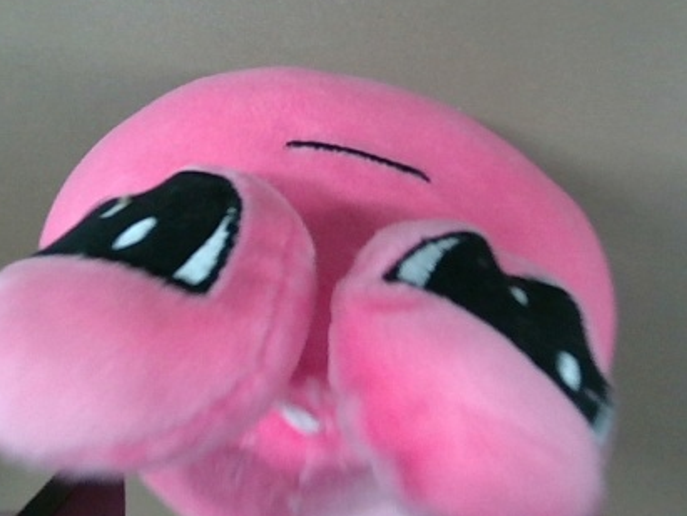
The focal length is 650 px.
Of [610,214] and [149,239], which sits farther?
[610,214]

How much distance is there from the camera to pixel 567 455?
102mm

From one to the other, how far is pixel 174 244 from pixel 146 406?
2.9cm

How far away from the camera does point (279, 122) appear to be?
19.0 centimetres

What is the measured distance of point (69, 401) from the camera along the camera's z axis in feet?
0.31

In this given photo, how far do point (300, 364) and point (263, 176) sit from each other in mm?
61

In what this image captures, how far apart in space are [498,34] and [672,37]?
0.222 feet

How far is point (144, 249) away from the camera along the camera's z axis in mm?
113

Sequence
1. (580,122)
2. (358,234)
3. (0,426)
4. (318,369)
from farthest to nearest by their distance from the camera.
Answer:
(580,122) → (358,234) → (318,369) → (0,426)

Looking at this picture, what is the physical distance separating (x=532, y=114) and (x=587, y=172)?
3.4 cm

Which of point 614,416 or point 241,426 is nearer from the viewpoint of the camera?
point 241,426

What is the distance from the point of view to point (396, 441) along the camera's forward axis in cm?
10.0

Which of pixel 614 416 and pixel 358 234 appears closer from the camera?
pixel 358 234

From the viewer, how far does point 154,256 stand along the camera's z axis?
111 mm

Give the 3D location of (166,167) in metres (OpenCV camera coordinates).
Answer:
(-0.051, -0.026, 0.188)

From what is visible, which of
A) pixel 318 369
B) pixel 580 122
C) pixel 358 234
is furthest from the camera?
pixel 580 122

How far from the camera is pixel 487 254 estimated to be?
12.5 centimetres

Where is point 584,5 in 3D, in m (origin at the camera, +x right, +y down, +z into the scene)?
(0.094, -0.099, 0.244)

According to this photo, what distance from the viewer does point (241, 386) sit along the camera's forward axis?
0.342ft

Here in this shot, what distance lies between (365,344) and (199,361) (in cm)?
2.7

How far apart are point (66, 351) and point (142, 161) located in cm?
10.8

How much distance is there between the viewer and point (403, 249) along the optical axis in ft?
0.40

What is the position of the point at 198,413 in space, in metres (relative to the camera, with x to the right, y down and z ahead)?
(-0.022, 0.023, 0.100)
